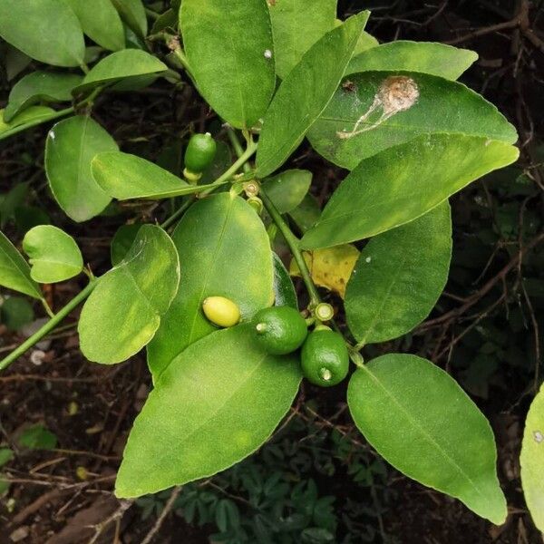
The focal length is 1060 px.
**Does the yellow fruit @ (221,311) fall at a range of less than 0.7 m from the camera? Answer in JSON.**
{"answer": true}

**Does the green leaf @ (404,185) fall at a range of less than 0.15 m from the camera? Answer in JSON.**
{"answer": false}

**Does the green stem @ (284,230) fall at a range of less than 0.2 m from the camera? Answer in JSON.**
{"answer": false}

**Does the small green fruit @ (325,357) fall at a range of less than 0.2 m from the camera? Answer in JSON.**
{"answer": false}

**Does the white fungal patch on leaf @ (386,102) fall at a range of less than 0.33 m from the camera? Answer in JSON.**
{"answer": false}

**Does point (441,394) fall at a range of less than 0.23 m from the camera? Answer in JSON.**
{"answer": false}

